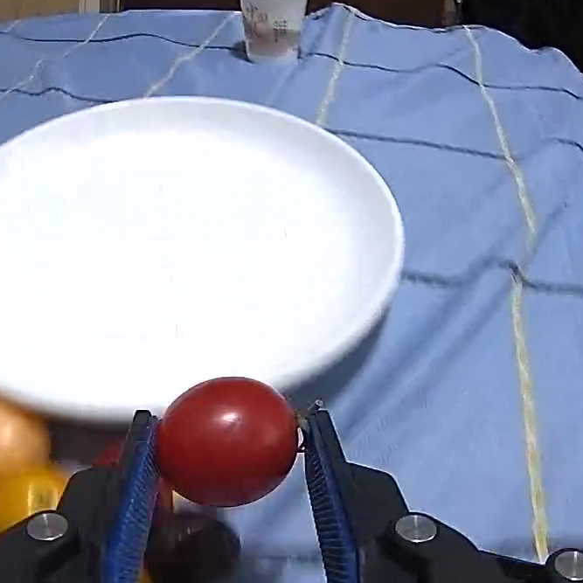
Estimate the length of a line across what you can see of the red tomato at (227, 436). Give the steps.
Physical span ≈ 2.8 cm
Endpoints: (227, 378), (227, 506)
Span in the image = 506 − 378 = 128 px
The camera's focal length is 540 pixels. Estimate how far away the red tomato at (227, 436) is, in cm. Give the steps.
Depth = focal length × physical span / span in the image = 540 × 2.8 / 128 = 11.8 cm
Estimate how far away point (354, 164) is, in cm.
30.6
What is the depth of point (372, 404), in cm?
22.3
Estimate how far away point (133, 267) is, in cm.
28.4
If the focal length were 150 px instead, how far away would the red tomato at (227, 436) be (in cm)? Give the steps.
Depth = focal length × physical span / span in the image = 150 × 2.8 / 128 = 3.3 cm
